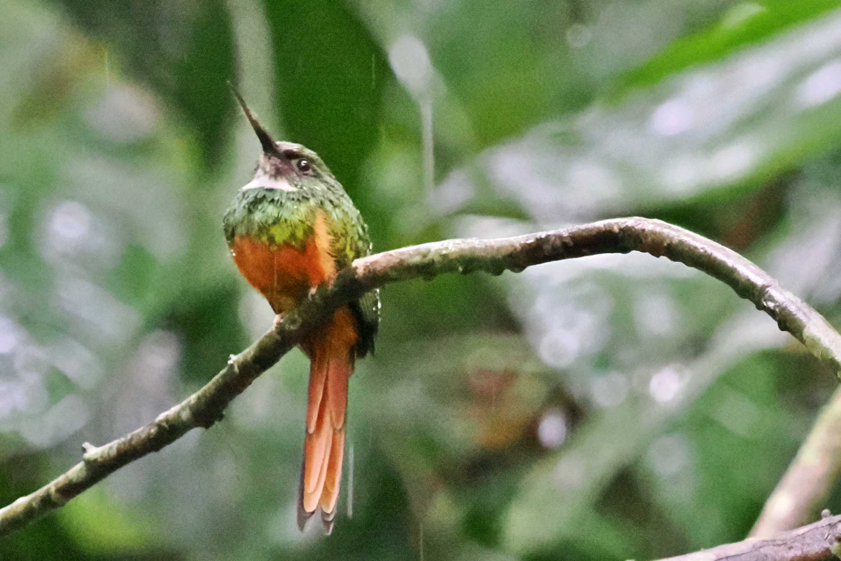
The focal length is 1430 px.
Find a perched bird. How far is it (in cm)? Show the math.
Pixel: (287, 269)
Edges: (236, 94), (330, 528)
Size in pixels = √((330 − 236)² + (528 − 94)²) = 444 px
Real size ≈ 18.5 cm
Distance from the camera = focal length × real size / size in pixels = 1430 × 18.5 / 444 = 59.6 cm
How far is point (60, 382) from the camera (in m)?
0.730
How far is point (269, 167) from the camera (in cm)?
60.9
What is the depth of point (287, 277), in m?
0.577
